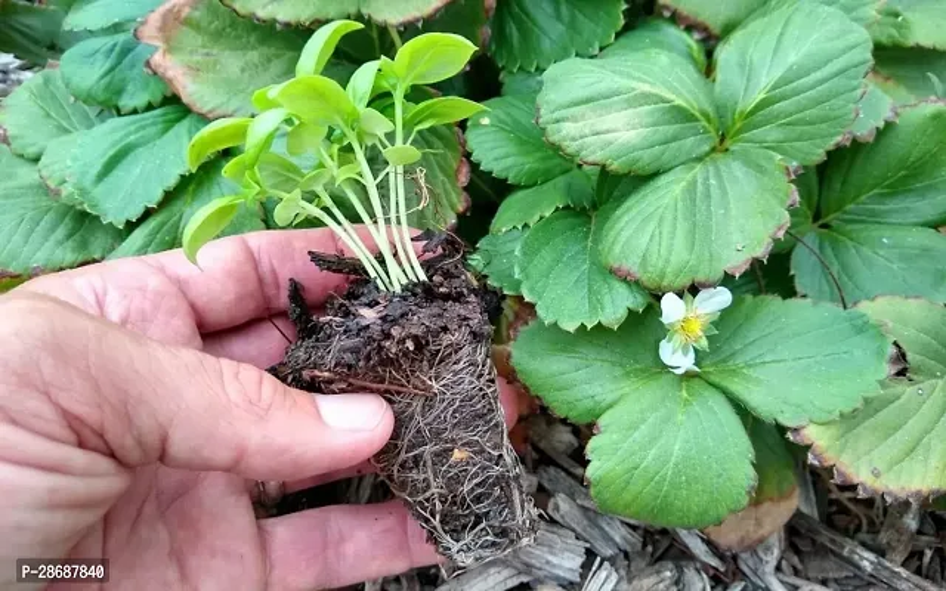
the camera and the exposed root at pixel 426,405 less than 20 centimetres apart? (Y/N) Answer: N
